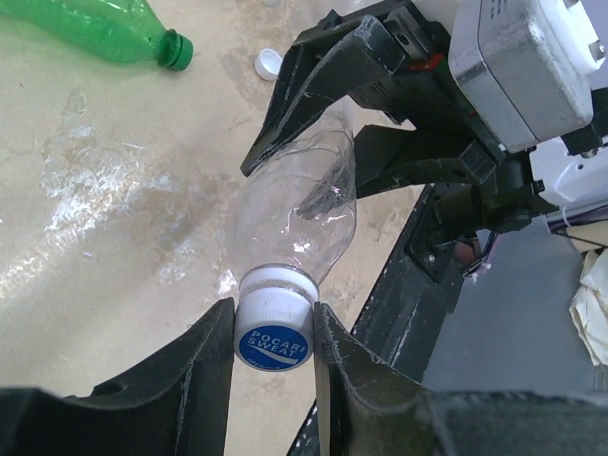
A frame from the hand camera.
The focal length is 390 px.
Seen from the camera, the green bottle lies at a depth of 30.6 cm.
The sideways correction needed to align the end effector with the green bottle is 12.7 cm left.
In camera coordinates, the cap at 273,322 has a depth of 13.4 cm.
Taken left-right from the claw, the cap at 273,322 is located 0.1 cm right.
